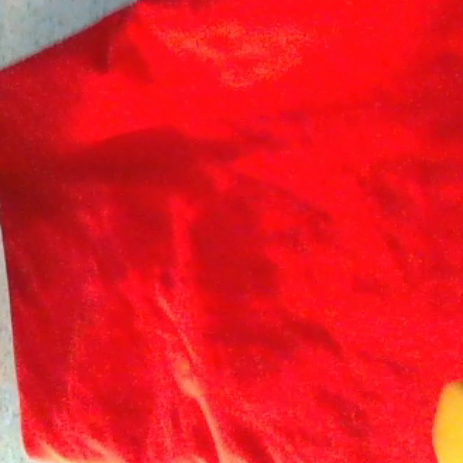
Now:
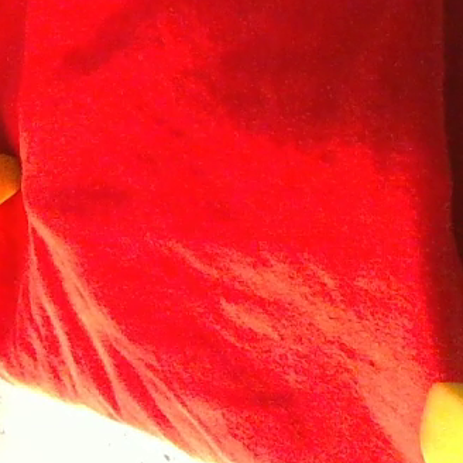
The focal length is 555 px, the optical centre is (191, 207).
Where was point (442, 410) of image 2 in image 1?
on the gripper
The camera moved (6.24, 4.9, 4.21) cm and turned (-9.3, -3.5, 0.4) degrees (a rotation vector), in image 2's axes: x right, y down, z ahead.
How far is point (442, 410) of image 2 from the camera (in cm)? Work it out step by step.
Match in image 1: it moves with the camera, so can't triangulate
Depth ~ 8.7 cm
